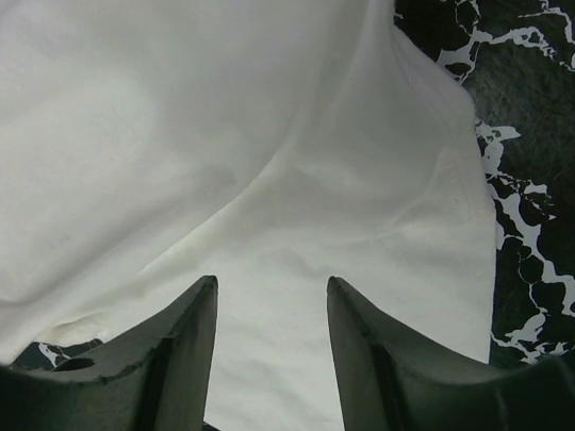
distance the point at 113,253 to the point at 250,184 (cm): 10.0
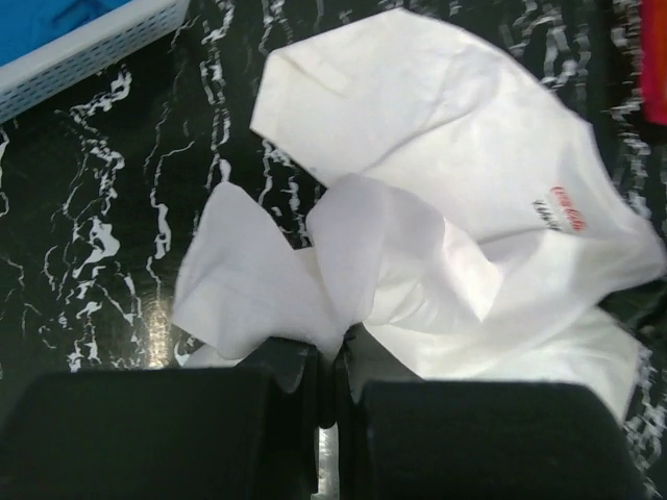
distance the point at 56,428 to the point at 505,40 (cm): 56.3
